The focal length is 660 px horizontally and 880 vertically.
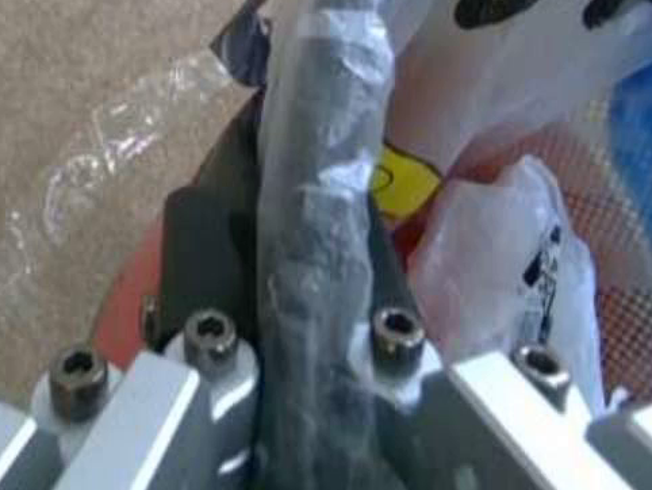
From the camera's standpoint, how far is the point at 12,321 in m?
0.398

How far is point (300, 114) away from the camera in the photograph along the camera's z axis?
0.344 feet

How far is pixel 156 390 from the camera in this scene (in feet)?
0.277

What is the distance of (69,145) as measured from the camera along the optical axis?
1.485 feet

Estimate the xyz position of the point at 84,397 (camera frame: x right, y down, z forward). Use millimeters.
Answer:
(-33, 16, 87)

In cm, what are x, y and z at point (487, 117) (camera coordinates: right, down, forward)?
(4.4, -2.7, 19.3)

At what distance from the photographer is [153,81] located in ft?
1.653

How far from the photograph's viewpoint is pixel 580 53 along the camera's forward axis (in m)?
0.188

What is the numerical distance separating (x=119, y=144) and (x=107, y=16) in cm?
8.7

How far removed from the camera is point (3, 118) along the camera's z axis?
0.431m

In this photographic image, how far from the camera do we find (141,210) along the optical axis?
46.6cm

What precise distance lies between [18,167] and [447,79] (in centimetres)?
34.9

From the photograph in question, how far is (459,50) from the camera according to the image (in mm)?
171

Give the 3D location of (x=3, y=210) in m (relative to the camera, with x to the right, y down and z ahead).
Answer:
(-0.216, -0.016, 0.414)
